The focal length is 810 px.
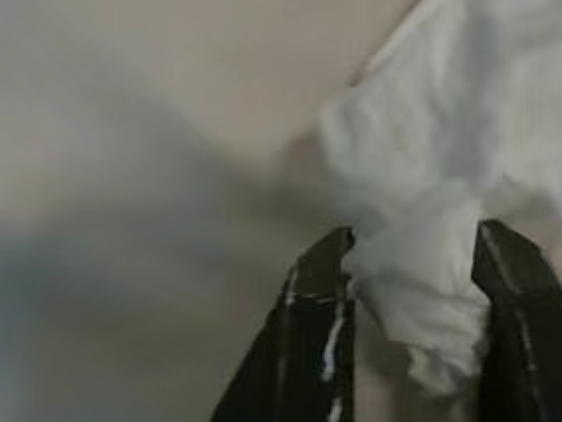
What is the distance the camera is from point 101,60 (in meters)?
0.149

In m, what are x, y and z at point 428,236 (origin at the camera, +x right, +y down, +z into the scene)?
(0.016, 0.003, 0.090)

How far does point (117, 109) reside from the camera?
14.2 cm

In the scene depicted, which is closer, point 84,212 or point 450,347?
point 450,347

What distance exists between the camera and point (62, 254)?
0.441 ft

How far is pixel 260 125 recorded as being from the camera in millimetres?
128

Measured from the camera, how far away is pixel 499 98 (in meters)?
0.098

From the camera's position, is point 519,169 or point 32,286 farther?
point 32,286

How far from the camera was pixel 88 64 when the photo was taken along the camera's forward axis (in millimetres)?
149

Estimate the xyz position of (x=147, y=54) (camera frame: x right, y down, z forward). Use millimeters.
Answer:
(-24, -28, 145)

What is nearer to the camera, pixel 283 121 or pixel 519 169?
pixel 519 169

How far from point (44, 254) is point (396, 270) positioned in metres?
0.069

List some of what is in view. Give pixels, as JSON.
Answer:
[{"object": "small crumpled tissue", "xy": [503, 121]}]

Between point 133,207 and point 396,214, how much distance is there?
53 millimetres

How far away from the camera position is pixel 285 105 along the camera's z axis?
128mm

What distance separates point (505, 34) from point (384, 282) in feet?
0.118

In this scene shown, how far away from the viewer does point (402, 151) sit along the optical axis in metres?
0.098

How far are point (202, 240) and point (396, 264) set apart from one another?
0.143ft
